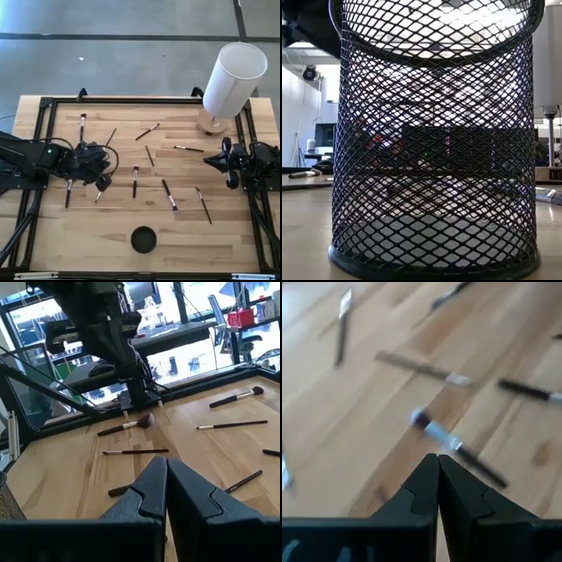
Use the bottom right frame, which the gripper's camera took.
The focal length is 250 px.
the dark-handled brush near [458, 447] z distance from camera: 31.1 cm
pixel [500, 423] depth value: 33.2 cm
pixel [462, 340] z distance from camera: 37.7 cm
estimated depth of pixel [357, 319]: 36.8 cm
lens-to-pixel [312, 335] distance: 34.7 cm
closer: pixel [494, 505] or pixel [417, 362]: Pixel [494, 505]
